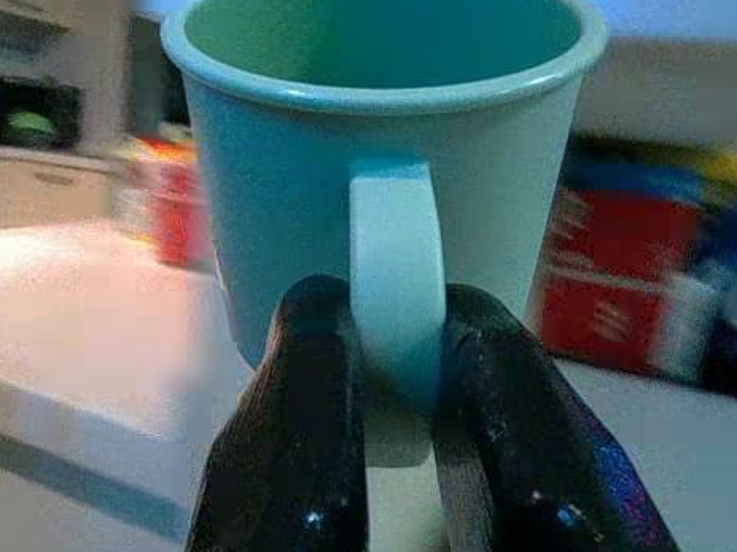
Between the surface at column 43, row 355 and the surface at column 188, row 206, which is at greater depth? surface at column 188, row 206
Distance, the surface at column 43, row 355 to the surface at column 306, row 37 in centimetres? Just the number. 30.6
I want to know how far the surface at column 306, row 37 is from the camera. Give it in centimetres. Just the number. 15.5
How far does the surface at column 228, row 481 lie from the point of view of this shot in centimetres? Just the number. 6.2
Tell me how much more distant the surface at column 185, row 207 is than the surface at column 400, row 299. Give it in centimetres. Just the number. 62.4
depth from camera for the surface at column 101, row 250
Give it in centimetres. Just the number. 74.1
